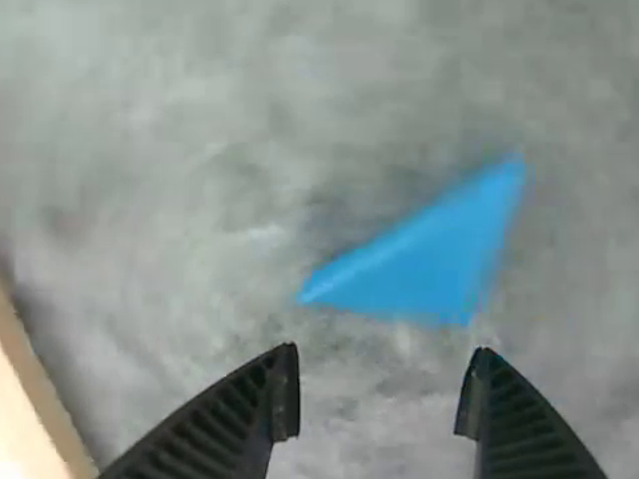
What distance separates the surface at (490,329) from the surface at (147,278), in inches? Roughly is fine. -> around 3 in
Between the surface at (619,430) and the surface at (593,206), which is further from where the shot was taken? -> the surface at (619,430)
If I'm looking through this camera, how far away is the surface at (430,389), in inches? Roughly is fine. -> around 5 in
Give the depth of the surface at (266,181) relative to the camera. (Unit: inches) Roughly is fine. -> around 5 in
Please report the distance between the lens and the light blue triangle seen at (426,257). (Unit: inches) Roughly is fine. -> around 4 in
